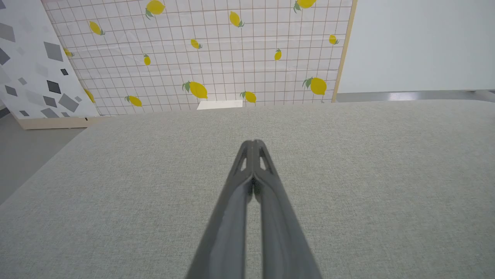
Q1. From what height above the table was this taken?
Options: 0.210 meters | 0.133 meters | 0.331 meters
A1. 0.210 meters

